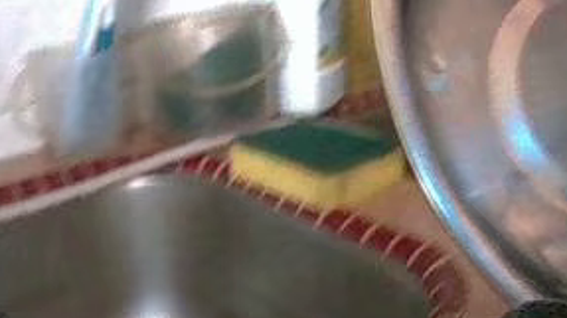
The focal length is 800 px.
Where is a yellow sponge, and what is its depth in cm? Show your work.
Pixel: (324, 166)
Endpoints: (232, 147), (394, 181)
Size in pixels = √((394 - 232)² + (181 - 147)²) = 166 px
Physical size ≈ 10.8 cm
Depth = focal length · physical size / size in pixels = 800 · 10.8 / 166 = 52.0 cm
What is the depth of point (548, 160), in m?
0.183
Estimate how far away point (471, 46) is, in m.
0.182
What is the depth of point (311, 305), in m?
0.505
